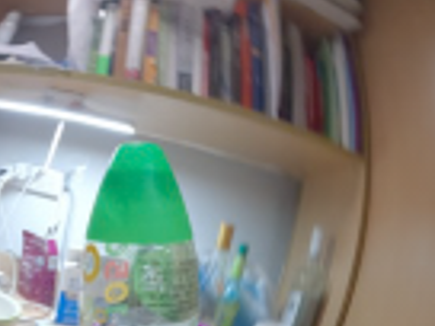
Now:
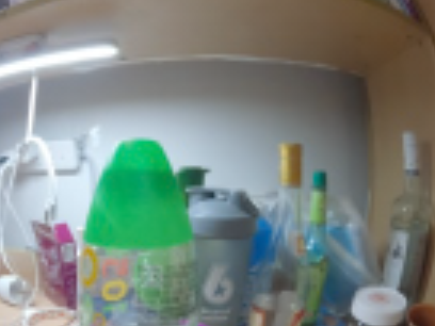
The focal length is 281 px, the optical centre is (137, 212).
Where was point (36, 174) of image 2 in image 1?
[22, 190]
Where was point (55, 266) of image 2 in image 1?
[36, 271]
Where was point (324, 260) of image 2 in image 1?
[236, 302]
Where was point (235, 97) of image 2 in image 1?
[196, 174]
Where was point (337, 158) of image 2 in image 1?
[263, 235]
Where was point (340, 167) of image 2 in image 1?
[264, 243]
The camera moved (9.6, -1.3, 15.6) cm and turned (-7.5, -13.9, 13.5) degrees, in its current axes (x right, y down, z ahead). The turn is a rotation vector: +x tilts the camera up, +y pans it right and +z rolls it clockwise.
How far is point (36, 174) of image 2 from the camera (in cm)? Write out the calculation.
Match in image 1: (22, 190)
Lens distortion: too large to triangulate
Depth ≈ 69.1 cm
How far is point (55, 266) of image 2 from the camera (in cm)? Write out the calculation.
Match in image 1: (36, 271)
Lens distortion: too large to triangulate
Depth ≈ 46.0 cm
